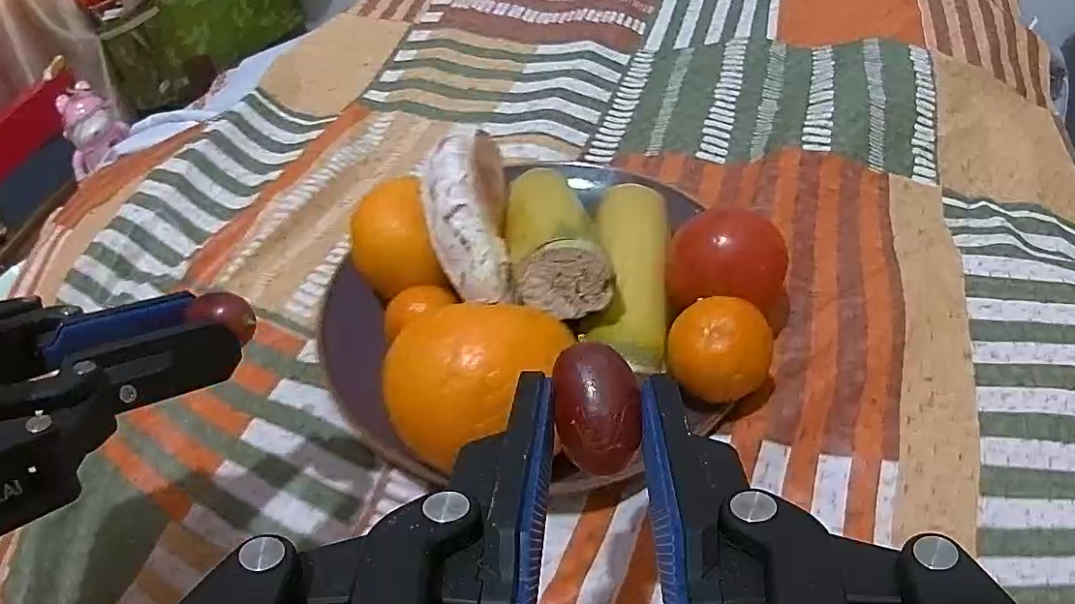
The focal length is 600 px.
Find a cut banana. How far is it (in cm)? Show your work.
Pixel: (464, 172)
Edges: (425, 218), (503, 213)
Span in the image = sqrt((503 - 425)^2 + (218 - 213)^2) = 78 px
True span: about 3.0 cm
Distance from the camera = focal length * true span / span in the image = 600 * 3.0 / 78 = 23.1 cm
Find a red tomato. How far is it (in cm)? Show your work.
Pixel: (728, 251)
Edges: (667, 256), (787, 265)
Span in the image = sqrt((787 - 667)^2 + (265 - 256)^2) = 120 px
True span: about 4.7 cm
Distance from the camera = focal length * true span / span in the image = 600 * 4.7 / 120 = 23.5 cm
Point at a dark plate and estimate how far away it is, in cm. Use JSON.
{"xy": [352, 343], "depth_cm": 24.1}
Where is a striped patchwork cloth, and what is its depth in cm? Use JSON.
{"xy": [975, 377], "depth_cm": 20.6}
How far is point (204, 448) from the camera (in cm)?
22.1
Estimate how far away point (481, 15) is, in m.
0.477
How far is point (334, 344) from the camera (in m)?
0.236
